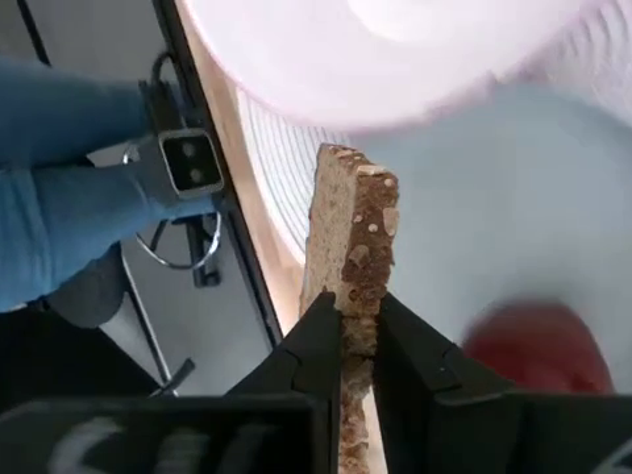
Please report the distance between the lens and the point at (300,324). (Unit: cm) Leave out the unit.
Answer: 8.5
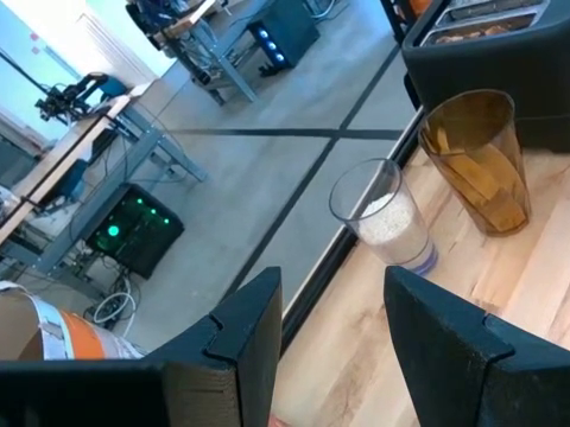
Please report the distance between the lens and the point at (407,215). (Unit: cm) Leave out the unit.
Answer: 41.4
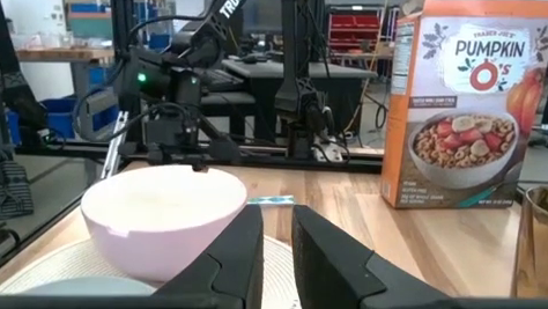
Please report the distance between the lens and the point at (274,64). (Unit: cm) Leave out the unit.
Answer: 157.5
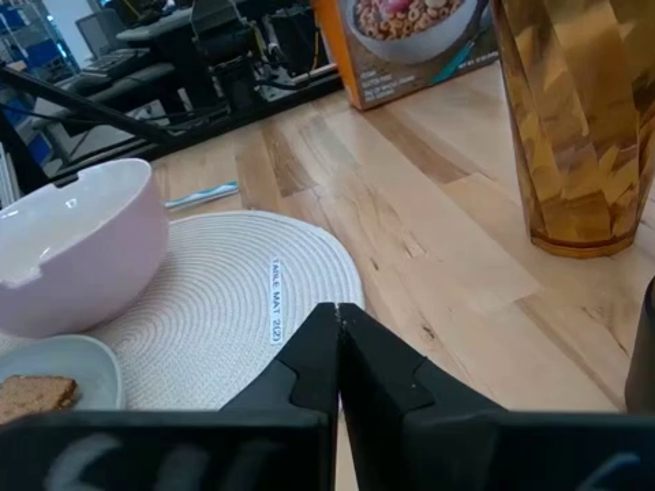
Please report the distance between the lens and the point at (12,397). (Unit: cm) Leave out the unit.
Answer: 28.8
